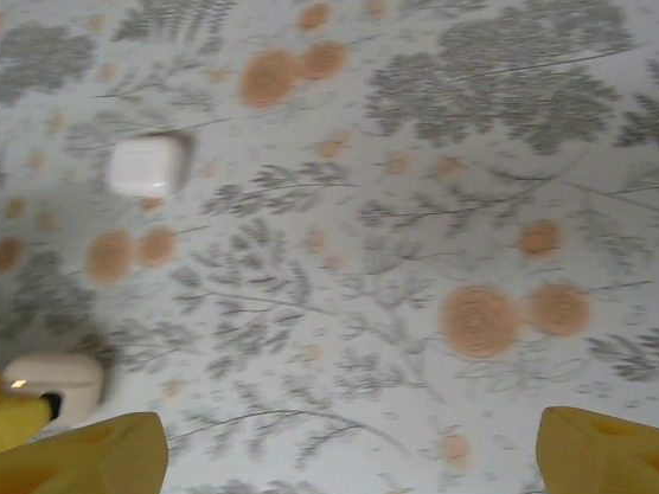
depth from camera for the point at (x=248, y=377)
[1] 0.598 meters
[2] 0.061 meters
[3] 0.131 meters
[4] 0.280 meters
[4] 0.280 meters
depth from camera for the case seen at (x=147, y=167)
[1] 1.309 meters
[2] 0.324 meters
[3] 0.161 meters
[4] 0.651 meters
[2] 0.324 meters
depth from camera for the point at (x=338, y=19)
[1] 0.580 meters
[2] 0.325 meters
[2] 0.325 meters
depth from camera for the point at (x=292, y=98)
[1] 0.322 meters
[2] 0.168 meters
[1] 0.322 meters
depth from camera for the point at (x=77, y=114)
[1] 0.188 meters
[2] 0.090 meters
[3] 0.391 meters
[3] 0.391 meters
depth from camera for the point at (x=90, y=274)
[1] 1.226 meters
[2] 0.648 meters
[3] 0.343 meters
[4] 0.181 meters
[3] 0.343 meters
